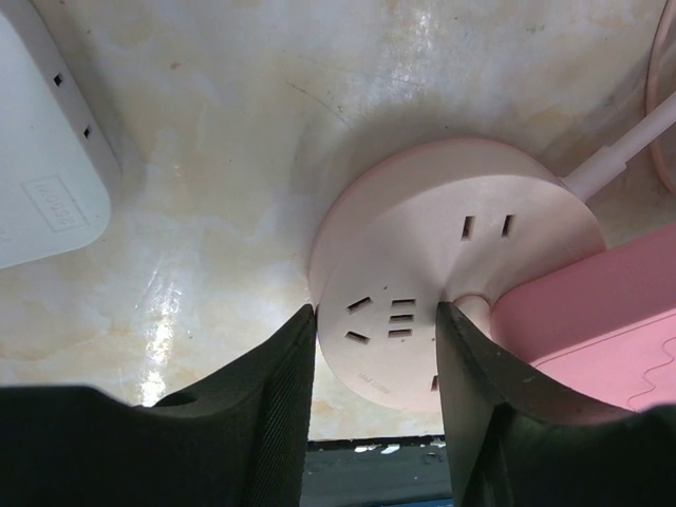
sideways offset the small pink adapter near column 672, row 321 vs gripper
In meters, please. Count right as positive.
0.076
